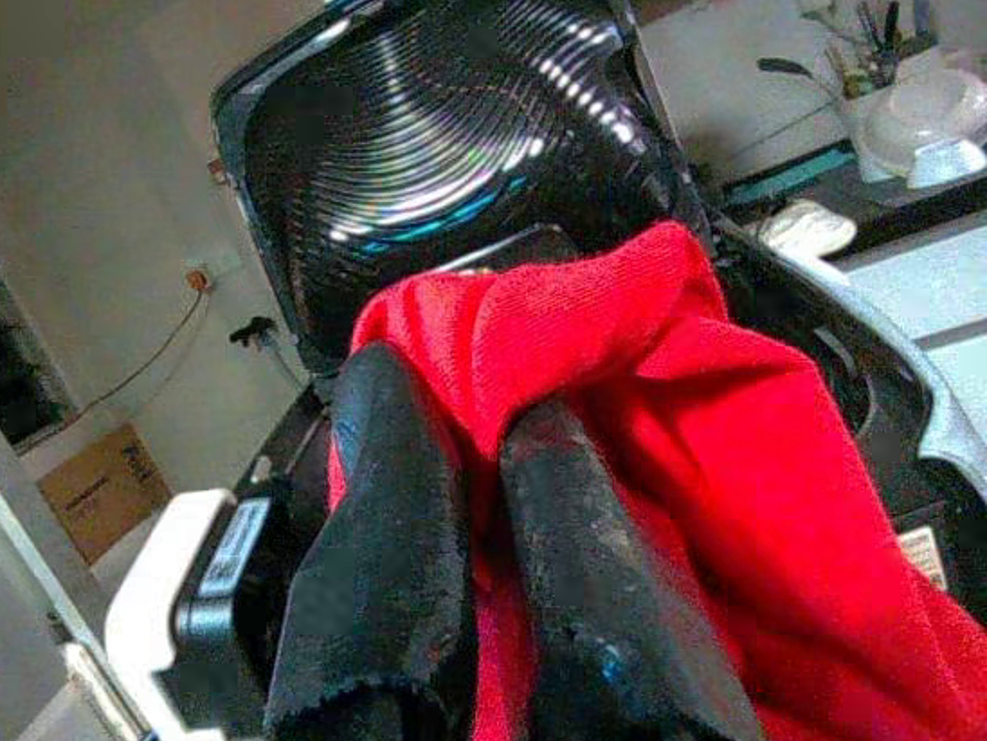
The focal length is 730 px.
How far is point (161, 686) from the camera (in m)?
0.14
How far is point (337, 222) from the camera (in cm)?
82.6
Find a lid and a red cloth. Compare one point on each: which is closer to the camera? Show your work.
Lid: pixel (456, 109), depth ~ 76.1 cm
Red cloth: pixel (717, 428), depth ~ 9.9 cm
Compare the depths: 9.9 < 76.1
Answer: red cloth
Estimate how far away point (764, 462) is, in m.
0.10
